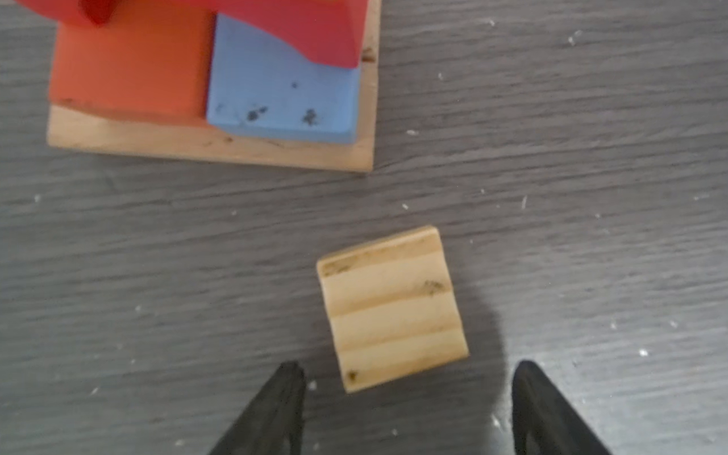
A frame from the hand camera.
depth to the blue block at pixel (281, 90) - 76mm
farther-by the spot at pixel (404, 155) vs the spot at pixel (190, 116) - 26mm
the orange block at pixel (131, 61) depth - 76mm
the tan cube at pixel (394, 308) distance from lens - 93mm
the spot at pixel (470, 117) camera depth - 103mm
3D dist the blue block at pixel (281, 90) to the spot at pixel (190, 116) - 19mm
